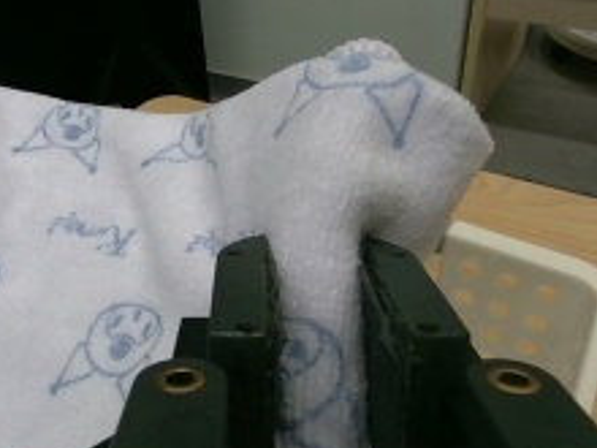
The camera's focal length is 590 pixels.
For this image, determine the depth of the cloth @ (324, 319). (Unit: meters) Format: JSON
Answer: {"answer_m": 0.089}
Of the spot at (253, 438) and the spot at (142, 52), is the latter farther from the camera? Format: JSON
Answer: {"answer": true}
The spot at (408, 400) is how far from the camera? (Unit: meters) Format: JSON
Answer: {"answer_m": 0.074}
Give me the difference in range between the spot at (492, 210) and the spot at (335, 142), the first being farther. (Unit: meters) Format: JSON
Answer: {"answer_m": 0.287}
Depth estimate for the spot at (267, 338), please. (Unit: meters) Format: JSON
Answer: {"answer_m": 0.074}
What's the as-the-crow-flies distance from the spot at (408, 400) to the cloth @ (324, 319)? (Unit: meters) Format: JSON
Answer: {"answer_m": 0.020}
